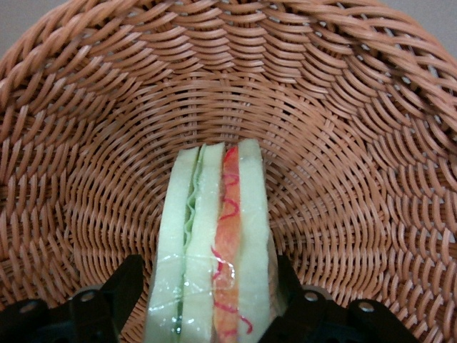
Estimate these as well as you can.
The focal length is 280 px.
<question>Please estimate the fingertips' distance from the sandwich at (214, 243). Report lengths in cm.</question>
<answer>5.2 cm</answer>
